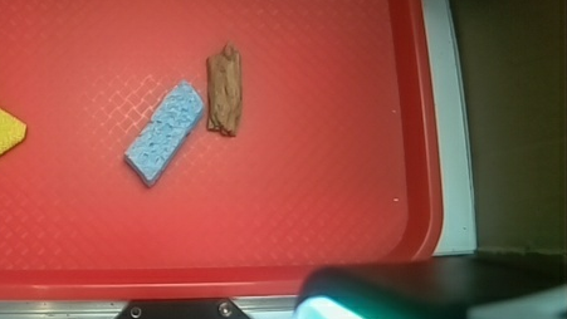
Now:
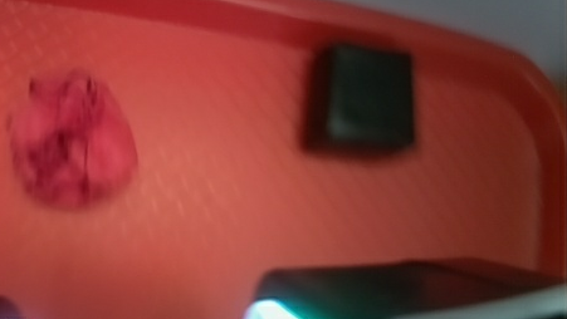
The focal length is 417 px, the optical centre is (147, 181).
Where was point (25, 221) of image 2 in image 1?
[61, 38]
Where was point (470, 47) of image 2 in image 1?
out of view
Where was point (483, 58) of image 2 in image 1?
out of view
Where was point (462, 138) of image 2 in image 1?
out of view
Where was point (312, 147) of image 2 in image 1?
out of view
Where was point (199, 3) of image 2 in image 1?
out of view
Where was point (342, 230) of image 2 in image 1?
[249, 15]
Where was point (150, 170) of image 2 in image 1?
out of view
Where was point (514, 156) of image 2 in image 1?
out of view
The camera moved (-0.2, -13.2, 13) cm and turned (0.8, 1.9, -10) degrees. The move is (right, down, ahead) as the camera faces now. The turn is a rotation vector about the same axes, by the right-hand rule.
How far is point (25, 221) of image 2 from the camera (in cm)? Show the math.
In image 1: (61, 38)
Lens distortion: small
Corrected for the turn = (61, 38) rotated by (-0.8, -1.9, 10) degrees = (73, 30)
Disparity in y = 30 − 221 = -191 px
Pixels from centre = 30 − 181 = -151 px
Depth = (focal length × move down − pixels from centre × move ahead) / disparity = (417 × (-13.2) − (-151) × 13) / (-191) = (-5504.4 − (-1963)) / (-191) = -3541.4 / (-191) = 18.5 cm
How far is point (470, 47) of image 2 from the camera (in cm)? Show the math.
In image 1: out of view, so can't triangulate
Depth ≈ 19.4 cm
